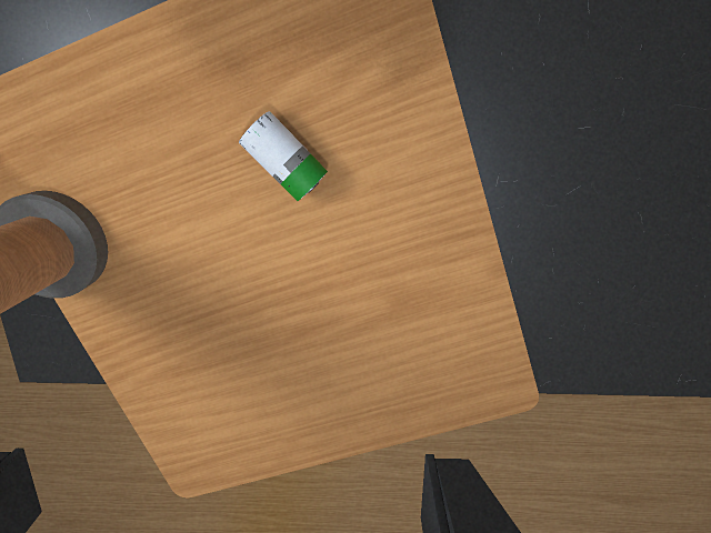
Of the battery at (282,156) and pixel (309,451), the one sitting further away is pixel (309,451).
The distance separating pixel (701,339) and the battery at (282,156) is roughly 388 mm.
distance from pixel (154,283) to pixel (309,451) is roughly 221 mm
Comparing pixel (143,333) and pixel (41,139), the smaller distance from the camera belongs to pixel (41,139).
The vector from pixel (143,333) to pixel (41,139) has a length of 181 mm.
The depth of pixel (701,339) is 405 mm.
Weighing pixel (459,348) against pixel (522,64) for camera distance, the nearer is pixel (522,64).
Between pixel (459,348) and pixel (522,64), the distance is 235 mm.
